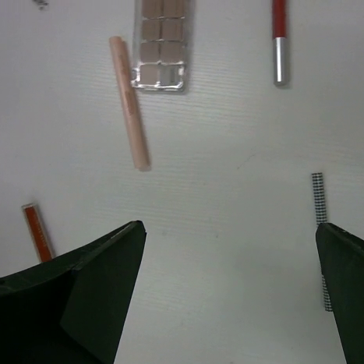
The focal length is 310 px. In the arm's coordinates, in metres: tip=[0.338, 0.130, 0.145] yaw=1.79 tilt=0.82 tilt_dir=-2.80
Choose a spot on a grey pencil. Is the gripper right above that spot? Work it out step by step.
Grey pencil: pixel (319, 195)
Going straight down, the gripper lands at: (252, 200)
Offset right in the picture ≈ 0.062 m
Offset up in the picture ≈ 0.005 m
Picture right, in the arm's axes = (cos(yaw), sin(yaw)) = (cos(1.79), sin(1.79)) = (-0.217, 0.976)
Picture up, in the arm's axes = (-sin(yaw), cos(yaw)) = (-0.976, -0.217)
Move = offset right × picture right + offset up × picture up = 0.062 × (-0.217, 0.976) + 0.005 × (-0.976, -0.217) = (-0.018, 0.059) m
New position = tip + move = (0.338, 0.130) + (-0.018, 0.059) = (0.320, 0.189) m
Length of the move = √((-0.018)² + 0.059²) = 0.062 m
Lined up (within 0.02 m)? 0.062 ≥ 0.02, so no
